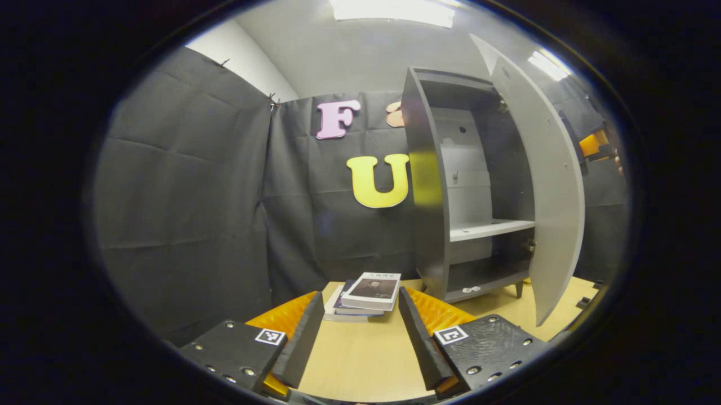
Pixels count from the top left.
How much distance separates the camera from the grey cabinet at pixel (428, 185)? (in cm) Number only.
54.4
Check whether the distance from the camera to the surface at (499, 237) exceeds 100 centimetres.
No.
Could you work out the distance between the grey cabinet at pixel (428, 185) and the surface at (240, 305)? (in cm) Number only.
104.6
Along the viewing direction, how far away is the surface at (483, 297)? (in cm) Number only.
51.8
